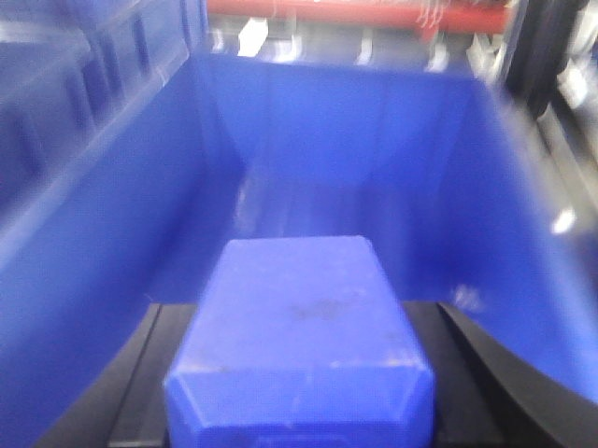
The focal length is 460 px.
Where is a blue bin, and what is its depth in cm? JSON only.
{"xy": [407, 161], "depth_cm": 56.4}
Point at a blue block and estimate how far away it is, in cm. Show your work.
Location: (300, 355)
Endpoints: (183, 342), (417, 342)
Apparent size = 417 - 183 = 234 px
True size ≈ 3.7 cm
Distance = focal length * true size / apparent size = 460 * 3.7 / 234 = 7.3 cm
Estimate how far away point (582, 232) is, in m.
0.58
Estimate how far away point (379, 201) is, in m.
0.58
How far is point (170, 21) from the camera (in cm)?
80.0
